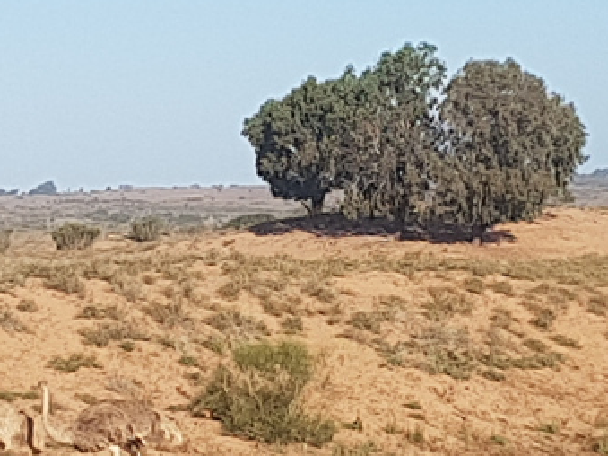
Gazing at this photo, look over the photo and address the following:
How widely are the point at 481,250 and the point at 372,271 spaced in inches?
854

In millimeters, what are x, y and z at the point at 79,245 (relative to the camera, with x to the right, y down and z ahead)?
(-8465, 646, 55354)

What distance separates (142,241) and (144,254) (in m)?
6.17

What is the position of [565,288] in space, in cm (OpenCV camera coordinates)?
(608, 139, 3397)

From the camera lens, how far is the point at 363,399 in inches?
976

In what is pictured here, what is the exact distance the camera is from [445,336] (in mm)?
29041

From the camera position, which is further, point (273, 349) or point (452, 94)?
point (452, 94)

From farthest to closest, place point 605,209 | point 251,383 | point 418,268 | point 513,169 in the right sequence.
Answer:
point 605,209
point 513,169
point 418,268
point 251,383

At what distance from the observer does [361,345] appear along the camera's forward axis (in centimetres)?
2787

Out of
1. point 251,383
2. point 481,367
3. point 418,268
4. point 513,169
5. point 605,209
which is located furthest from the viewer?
point 605,209

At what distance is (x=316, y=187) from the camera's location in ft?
208

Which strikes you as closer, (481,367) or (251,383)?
(251,383)

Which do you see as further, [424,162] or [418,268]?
[424,162]

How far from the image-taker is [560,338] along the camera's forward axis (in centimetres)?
3032

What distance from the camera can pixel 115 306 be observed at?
27533 millimetres

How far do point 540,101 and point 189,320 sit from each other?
34477 mm

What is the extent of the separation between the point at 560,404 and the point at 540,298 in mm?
6848

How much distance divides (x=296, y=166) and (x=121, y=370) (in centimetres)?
3844

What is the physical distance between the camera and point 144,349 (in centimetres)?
2567

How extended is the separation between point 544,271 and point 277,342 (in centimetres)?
1146

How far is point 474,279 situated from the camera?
33571mm

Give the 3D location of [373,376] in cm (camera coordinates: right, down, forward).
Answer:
(125, 265, 2615)

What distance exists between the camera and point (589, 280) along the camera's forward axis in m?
35.3
